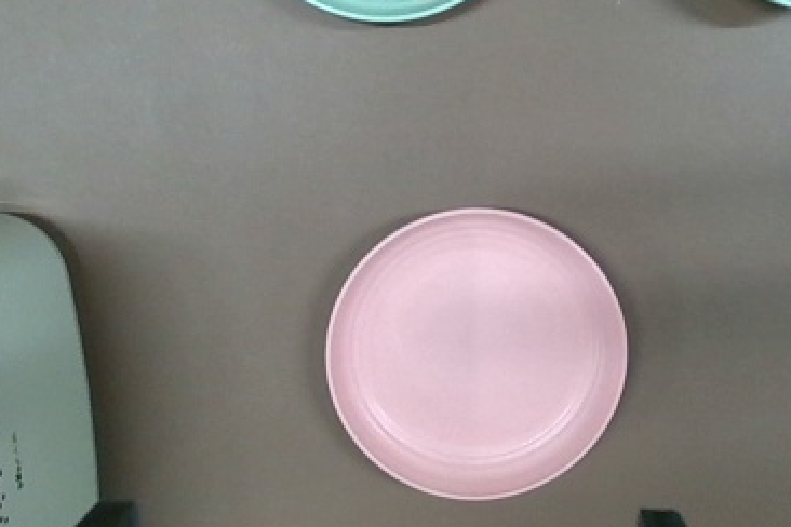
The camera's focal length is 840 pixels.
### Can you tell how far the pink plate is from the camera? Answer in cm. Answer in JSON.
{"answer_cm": 57.4}

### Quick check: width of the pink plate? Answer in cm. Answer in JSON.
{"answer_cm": 20.1}

